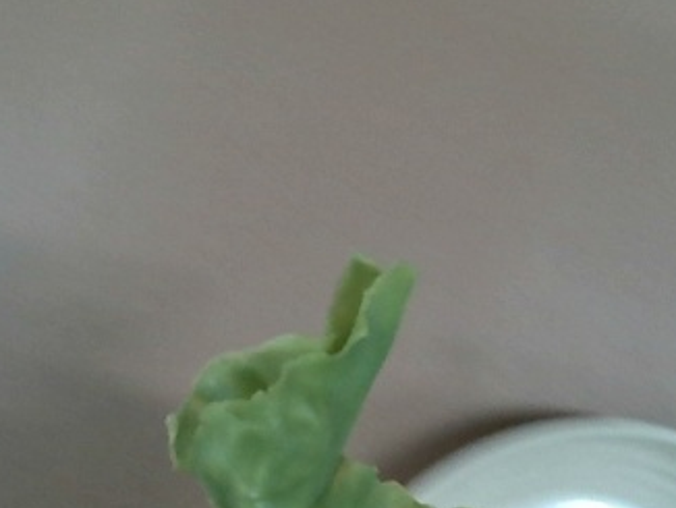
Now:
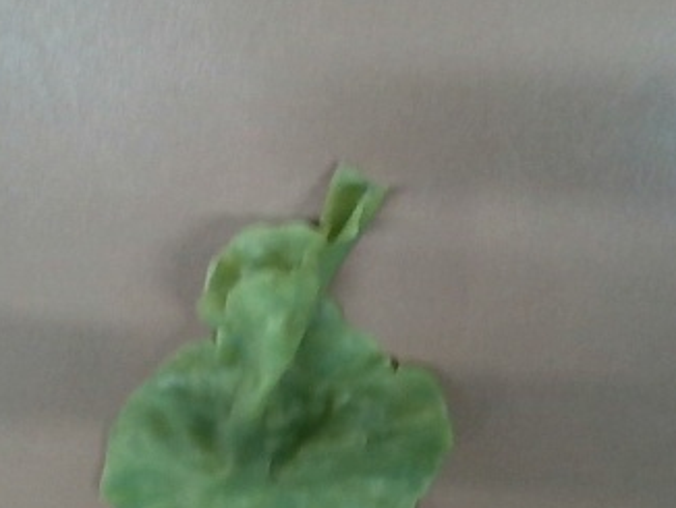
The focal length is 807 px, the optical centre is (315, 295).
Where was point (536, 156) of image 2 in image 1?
out of view
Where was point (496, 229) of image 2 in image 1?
out of view
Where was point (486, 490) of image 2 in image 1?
out of view
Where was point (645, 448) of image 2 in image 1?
out of view
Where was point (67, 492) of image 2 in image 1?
out of view
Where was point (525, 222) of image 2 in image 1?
out of view
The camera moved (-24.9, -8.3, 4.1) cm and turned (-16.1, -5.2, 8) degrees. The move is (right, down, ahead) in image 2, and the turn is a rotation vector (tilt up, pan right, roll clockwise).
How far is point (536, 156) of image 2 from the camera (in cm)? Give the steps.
Match in image 1: out of view, so can't triangulate
Depth ~ 23.4 cm
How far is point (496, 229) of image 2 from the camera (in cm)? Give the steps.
Match in image 1: out of view, so can't triangulate
Depth ~ 23.9 cm
